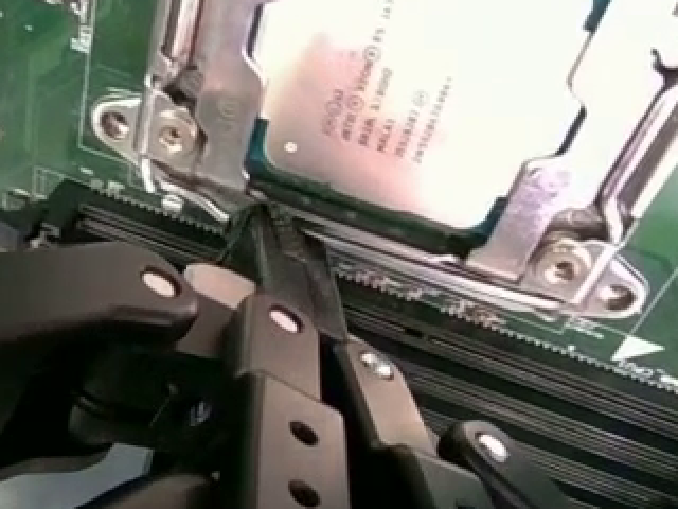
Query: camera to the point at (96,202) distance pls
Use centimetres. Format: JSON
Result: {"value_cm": 16.0}
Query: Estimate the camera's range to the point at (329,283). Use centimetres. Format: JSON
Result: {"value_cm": 14.7}
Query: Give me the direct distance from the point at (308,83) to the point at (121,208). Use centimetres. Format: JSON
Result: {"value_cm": 4.9}
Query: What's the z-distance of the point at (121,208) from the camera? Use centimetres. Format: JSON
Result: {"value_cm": 16.2}
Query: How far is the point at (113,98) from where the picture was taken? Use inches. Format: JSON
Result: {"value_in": 5.9}
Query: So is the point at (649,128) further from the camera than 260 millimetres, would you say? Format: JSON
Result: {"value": false}
